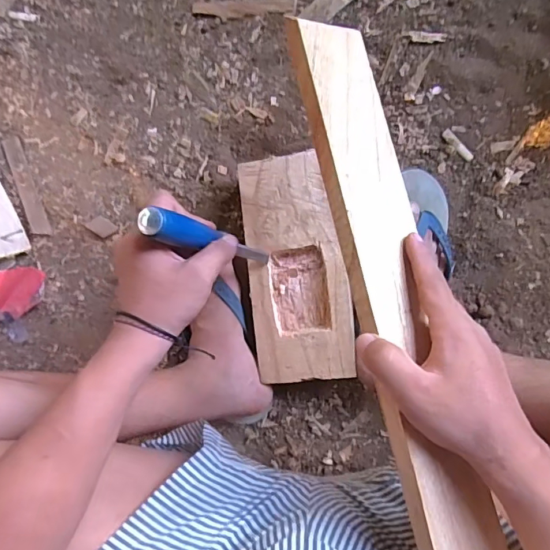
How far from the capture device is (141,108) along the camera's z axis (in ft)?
2.04

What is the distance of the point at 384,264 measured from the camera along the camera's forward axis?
0.32 metres

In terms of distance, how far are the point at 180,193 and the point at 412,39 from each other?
0.35m

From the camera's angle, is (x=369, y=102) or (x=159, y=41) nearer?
(x=369, y=102)

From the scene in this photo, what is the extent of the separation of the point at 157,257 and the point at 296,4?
43.1cm

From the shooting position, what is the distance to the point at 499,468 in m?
0.26

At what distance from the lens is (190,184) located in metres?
0.61

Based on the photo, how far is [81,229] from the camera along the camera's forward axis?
63.0 centimetres

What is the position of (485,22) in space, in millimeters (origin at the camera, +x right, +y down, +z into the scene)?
(258, -308, 567)

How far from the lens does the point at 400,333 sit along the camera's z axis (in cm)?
30.8

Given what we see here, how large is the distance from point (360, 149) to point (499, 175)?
0.32 metres

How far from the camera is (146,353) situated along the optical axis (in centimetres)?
34.7

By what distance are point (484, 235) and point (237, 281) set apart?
318mm

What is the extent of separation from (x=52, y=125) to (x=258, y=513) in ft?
1.81

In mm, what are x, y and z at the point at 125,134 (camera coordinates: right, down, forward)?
(-194, -183, 624)

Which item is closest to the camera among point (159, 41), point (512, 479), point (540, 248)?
point (512, 479)

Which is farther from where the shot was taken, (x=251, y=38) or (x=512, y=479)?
(x=251, y=38)

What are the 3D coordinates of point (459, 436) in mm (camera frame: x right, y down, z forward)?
(110, 96, 264)

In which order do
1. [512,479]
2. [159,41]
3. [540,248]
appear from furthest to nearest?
[159,41] → [540,248] → [512,479]

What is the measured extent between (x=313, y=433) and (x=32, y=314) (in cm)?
40.4

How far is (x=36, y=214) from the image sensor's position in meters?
0.63

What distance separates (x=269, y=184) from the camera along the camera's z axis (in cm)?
54.9

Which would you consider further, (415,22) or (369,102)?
(415,22)
